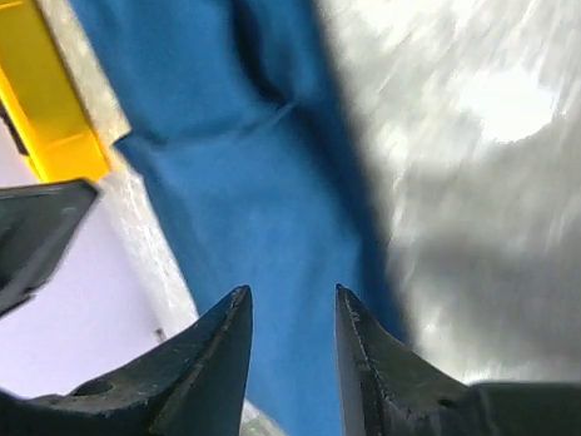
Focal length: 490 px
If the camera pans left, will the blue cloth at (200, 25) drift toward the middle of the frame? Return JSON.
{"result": "yes"}
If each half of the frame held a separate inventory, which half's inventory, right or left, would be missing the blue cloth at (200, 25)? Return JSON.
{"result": "right"}
